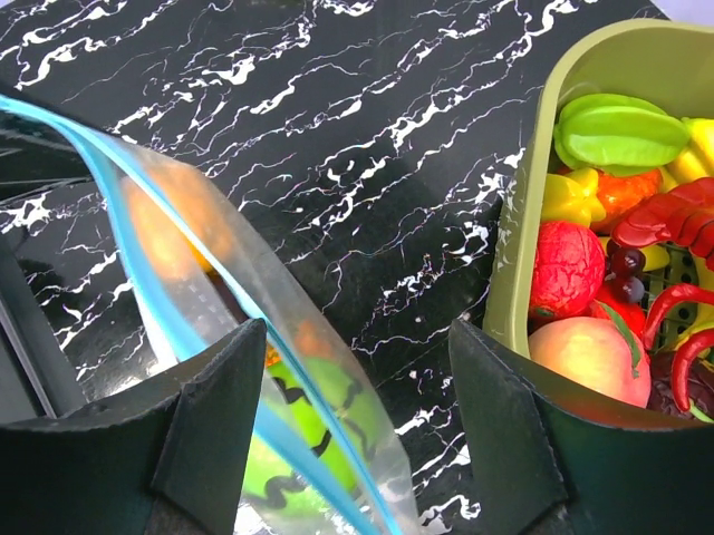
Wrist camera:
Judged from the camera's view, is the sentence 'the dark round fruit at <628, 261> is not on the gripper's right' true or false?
false
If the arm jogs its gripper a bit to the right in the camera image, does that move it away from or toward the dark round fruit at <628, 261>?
toward
